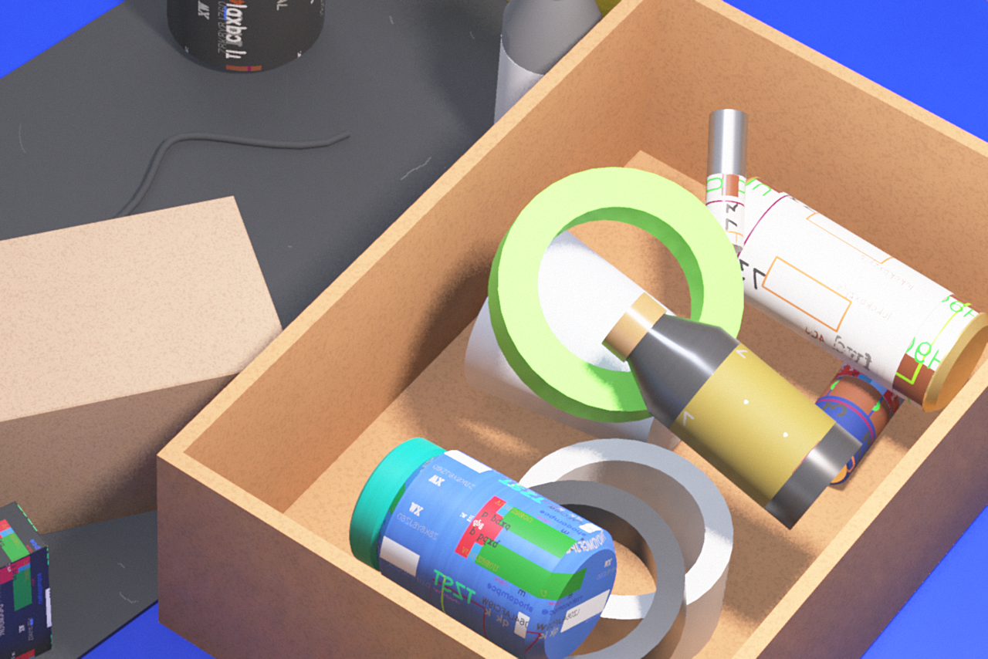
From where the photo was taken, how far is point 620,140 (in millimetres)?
1958

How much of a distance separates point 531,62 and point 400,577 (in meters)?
0.32

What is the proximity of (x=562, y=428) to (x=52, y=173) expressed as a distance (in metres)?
0.29

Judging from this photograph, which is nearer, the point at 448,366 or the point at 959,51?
the point at 448,366

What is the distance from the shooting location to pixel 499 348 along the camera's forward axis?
1822 mm

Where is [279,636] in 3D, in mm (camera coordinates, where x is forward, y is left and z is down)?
(1729, 93, 133)

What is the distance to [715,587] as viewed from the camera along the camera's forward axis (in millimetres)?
1761

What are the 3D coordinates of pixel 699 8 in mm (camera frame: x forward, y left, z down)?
(1895, -98, -152)

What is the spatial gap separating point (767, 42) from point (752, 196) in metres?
0.08

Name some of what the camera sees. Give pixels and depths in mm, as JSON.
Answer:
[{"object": "jar", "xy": [484, 549], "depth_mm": 1661}]

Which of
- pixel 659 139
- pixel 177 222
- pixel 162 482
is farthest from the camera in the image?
pixel 659 139

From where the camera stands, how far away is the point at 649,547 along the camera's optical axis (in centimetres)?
173.0

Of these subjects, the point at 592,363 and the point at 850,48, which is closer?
the point at 592,363

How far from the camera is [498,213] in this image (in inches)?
73.59

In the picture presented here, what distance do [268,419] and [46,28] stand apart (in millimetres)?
354

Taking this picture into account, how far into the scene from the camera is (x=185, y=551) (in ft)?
5.69

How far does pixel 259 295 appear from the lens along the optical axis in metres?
1.80

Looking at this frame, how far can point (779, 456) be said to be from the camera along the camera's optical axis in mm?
1723
